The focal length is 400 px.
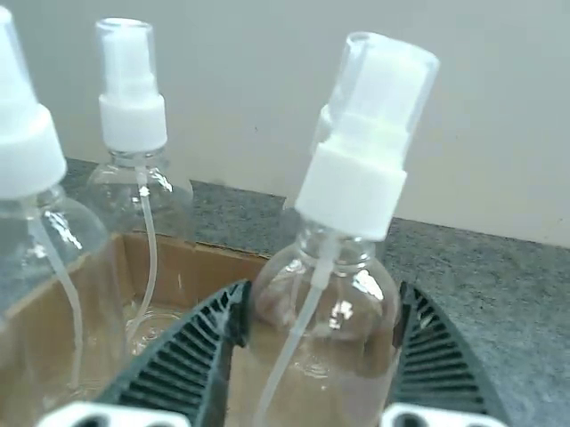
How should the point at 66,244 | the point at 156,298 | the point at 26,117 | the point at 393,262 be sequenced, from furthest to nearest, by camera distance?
1. the point at 393,262
2. the point at 156,298
3. the point at 66,244
4. the point at 26,117

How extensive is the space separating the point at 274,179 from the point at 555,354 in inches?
9.52

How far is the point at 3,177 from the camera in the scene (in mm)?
97

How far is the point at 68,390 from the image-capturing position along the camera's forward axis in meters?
0.171

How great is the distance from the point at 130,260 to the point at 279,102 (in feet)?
0.598

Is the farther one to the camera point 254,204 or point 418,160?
point 254,204

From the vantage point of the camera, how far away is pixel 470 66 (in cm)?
28.6

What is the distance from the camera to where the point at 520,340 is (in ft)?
0.732

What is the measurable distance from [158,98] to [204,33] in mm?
212

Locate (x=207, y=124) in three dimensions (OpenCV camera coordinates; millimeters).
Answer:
(-79, -81, 360)

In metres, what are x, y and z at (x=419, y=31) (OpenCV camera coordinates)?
(0.088, -0.130, 0.286)

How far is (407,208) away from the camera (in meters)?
0.342

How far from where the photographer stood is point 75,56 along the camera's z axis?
366mm

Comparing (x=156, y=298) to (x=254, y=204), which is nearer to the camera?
(x=156, y=298)

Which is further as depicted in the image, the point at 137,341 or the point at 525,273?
the point at 525,273

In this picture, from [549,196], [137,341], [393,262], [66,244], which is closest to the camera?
[66,244]

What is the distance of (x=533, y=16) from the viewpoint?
264 mm

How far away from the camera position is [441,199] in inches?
13.07

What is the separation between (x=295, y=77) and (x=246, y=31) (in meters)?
0.052

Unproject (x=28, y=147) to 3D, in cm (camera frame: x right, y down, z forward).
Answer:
(-6.4, -1.6, 9.7)

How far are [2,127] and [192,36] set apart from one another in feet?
0.885

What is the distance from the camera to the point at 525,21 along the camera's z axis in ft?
0.874

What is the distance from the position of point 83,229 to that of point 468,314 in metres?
0.211
